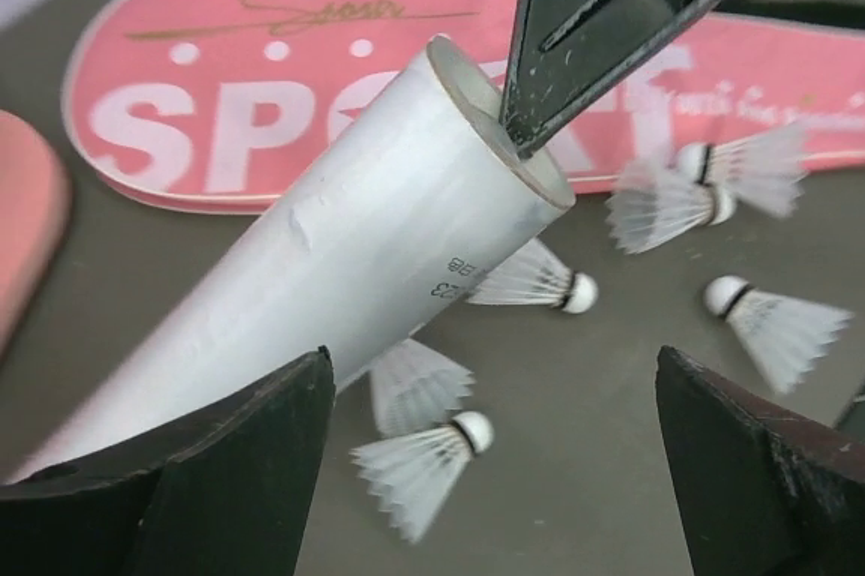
Pick the item nearer the photo's right edge: the shuttlecock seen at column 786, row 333 or the white tube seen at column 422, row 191? -> The shuttlecock.
To crop the shuttlecock out of this picture while leaving the white tube in, which edge, left or right, should the crop come from? -> Right.
With depth measured from the camera, does `depth(the white tube) > depth(the shuttlecock)` hold? -> No.
Trimming the image upward from its lower edge, which of the white tube or the shuttlecock is the last to be trimmed off? -> The white tube.
